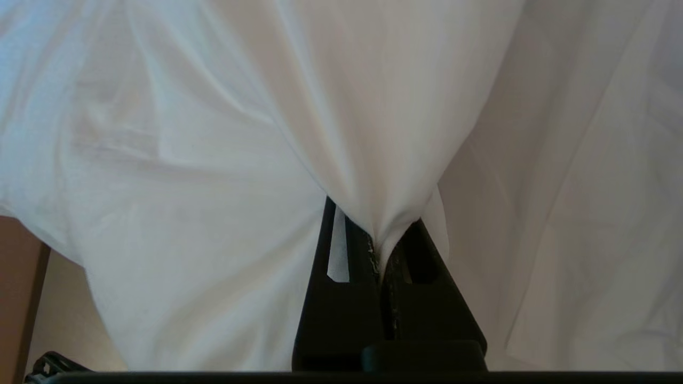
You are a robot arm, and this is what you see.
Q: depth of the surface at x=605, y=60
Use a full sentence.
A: The distance between the lens and the surface at x=605, y=60 is 7 inches.
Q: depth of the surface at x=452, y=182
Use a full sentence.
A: The distance between the lens and the surface at x=452, y=182 is 8 inches.
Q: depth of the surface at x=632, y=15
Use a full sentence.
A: The distance between the lens and the surface at x=632, y=15 is 7 inches.
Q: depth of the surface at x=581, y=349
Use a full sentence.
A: The distance between the lens and the surface at x=581, y=349 is 7 inches.
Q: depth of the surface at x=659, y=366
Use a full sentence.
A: The distance between the lens and the surface at x=659, y=366 is 7 inches.
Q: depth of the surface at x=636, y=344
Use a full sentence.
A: The distance between the lens and the surface at x=636, y=344 is 7 inches.
